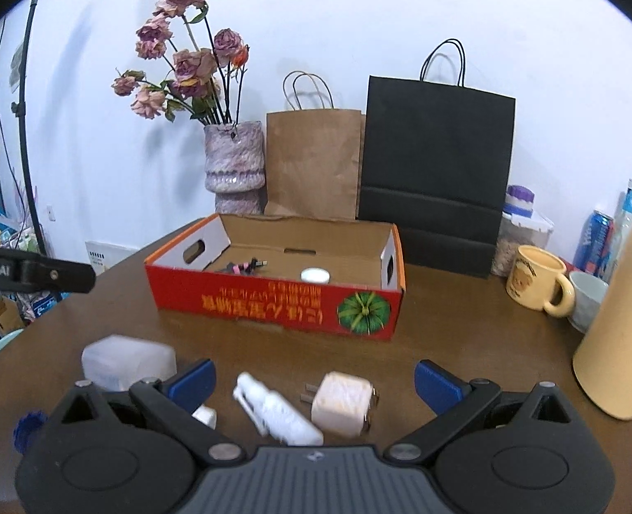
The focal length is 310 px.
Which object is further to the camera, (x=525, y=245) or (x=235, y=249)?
(x=235, y=249)

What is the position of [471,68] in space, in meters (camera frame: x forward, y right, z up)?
(0.464, 0.302, 0.382)

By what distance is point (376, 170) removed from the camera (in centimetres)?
50.8

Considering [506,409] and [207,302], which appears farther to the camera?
[207,302]

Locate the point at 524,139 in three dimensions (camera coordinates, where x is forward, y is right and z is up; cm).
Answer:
(47.9, 41.4, 25.0)

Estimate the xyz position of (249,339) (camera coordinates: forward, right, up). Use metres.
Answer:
(0.344, -0.078, -0.095)

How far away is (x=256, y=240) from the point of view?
1.891ft

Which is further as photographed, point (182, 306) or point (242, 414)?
point (182, 306)

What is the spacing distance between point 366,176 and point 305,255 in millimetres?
179

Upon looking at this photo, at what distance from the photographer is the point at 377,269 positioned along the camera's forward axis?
1.679 feet

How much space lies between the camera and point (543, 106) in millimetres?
434

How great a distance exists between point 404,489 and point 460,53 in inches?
24.41

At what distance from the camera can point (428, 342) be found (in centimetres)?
34.2

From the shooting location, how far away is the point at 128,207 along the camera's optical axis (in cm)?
91.6

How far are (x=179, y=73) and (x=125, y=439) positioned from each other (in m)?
0.58

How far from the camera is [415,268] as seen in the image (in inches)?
20.76

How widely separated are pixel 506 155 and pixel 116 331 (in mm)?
642

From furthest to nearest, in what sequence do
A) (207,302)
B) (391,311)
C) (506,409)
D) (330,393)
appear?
(207,302) > (391,311) > (330,393) > (506,409)

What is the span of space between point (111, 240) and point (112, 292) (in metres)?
0.77

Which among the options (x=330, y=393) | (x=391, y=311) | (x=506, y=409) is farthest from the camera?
(x=391, y=311)

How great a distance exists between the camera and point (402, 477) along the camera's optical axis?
0.04 metres

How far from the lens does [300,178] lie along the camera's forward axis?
0.61 metres

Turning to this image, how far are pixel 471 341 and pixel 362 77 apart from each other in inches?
20.74
